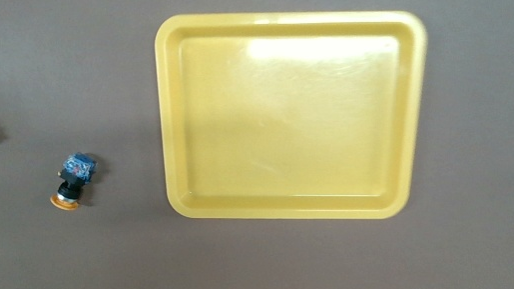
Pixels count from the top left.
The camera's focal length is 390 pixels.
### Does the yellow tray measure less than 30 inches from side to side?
yes

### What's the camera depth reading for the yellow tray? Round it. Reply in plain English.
Roughly 21 inches from the viewpoint.

